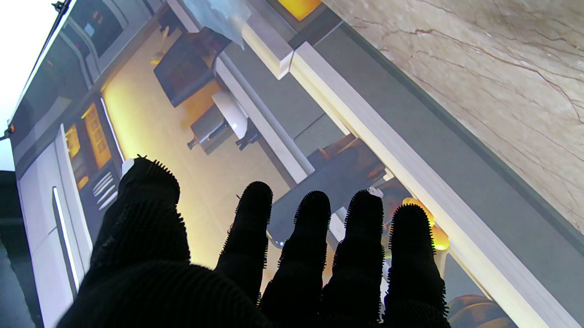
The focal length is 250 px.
- camera range to the point at (372, 143) (millimeters): 458
- nearer to lens (the point at (496, 242) / the point at (400, 87)): point at (496, 242)
- the point at (54, 207) distance from lens (millimeters): 829
- range the point at (464, 257) to the point at (54, 207) (millimeters): 1147
- the point at (537, 262) distance from lens (millimeters): 351
- the point at (472, 188) distance from lens (millimeters): 394
